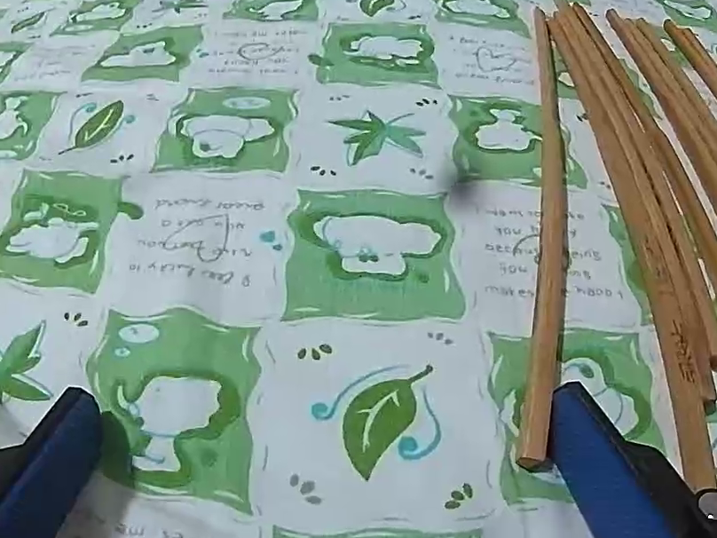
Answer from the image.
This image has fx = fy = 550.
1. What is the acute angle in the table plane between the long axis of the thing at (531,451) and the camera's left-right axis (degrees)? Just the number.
78
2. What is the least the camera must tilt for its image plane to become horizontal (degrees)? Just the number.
37
